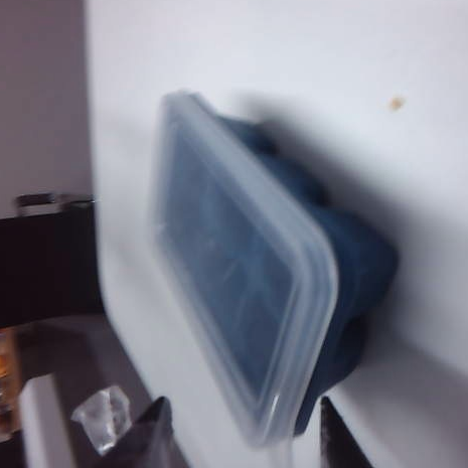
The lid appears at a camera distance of 14.1 cm.
